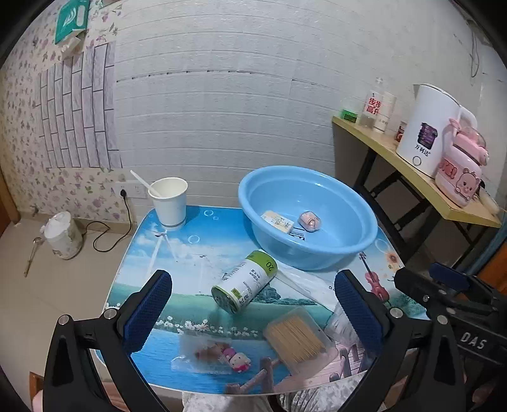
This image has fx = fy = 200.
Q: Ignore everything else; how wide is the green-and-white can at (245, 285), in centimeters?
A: 4.8 centimeters
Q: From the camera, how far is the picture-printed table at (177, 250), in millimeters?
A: 318 millimeters
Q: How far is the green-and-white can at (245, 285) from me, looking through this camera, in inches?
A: 9.2 inches
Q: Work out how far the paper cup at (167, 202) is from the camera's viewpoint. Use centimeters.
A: 30.4 centimeters
